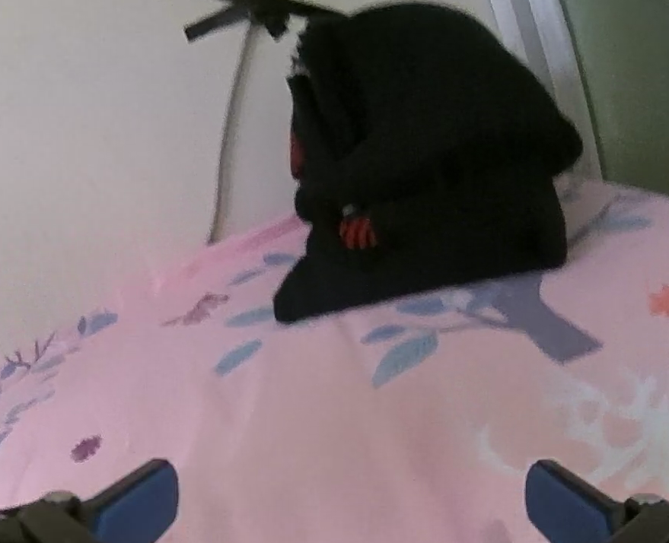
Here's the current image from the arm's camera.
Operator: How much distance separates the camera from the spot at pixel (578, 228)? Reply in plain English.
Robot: It's about 35.8 centimeters away.
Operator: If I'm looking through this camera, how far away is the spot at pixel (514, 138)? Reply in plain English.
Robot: Estimated at 32.0 centimeters.
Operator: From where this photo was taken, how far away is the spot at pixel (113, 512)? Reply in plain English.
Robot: Roughly 9.8 centimeters from the viewpoint.
